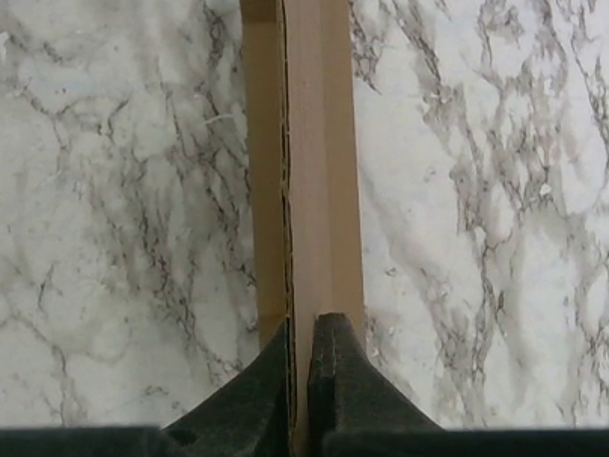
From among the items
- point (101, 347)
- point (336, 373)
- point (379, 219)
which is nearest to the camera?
point (336, 373)

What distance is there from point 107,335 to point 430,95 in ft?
0.929

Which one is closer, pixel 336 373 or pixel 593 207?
pixel 336 373

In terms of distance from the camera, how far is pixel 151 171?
386mm

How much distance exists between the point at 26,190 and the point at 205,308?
0.128m

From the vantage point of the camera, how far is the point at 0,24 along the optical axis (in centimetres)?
37.3

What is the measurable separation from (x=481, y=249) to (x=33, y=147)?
0.313 metres

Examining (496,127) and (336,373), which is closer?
(336,373)

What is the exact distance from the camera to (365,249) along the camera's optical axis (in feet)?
1.368

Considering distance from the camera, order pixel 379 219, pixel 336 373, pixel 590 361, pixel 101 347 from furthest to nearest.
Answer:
pixel 590 361 → pixel 379 219 → pixel 101 347 → pixel 336 373

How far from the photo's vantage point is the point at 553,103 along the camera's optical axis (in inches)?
18.84

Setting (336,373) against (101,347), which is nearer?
(336,373)

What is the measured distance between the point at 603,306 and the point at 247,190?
30.3 centimetres

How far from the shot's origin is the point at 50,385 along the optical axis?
1.160 feet

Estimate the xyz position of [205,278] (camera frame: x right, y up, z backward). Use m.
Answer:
(-0.063, -0.032, -0.386)

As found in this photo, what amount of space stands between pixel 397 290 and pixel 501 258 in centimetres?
9.1

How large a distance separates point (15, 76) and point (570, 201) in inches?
16.11

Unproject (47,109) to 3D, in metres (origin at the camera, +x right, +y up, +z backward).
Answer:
(-0.157, 0.073, -0.374)

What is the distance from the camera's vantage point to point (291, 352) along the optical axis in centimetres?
11.1

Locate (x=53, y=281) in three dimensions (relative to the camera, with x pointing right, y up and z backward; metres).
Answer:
(-0.149, -0.032, -0.362)

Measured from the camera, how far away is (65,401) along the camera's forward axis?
1.163ft

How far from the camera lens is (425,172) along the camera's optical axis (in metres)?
0.438

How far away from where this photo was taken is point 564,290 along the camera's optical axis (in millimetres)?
458
